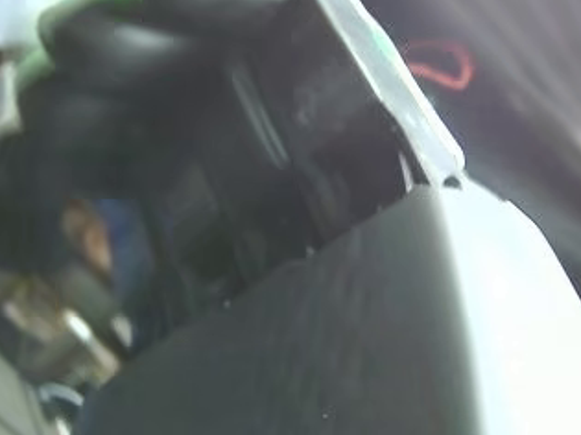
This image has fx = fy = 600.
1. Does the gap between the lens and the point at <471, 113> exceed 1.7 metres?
Nope.
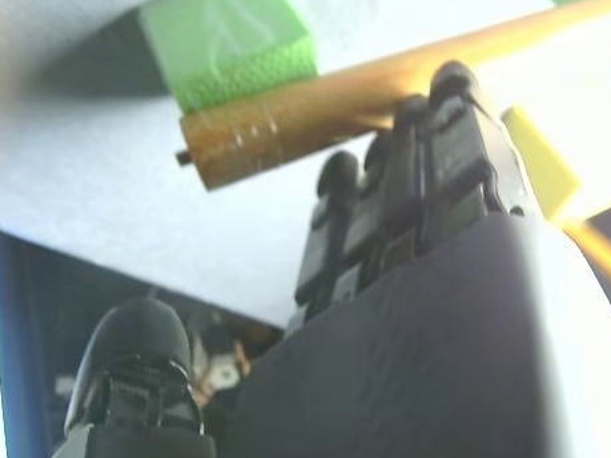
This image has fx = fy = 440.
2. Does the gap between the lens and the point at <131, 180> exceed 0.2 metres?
Yep.
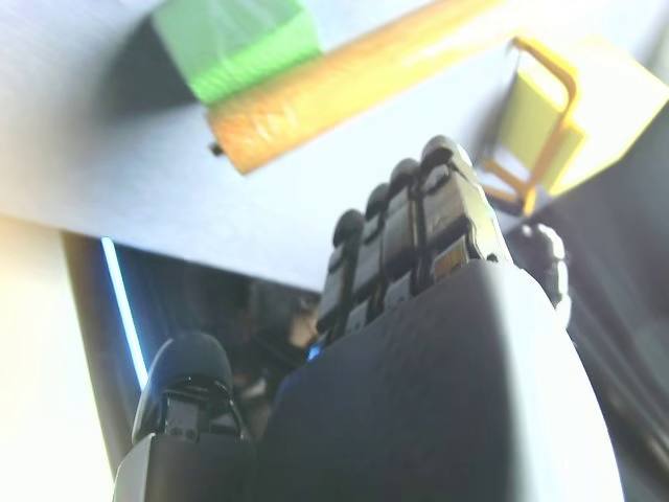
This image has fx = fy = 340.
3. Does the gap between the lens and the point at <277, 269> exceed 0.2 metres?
Yep.
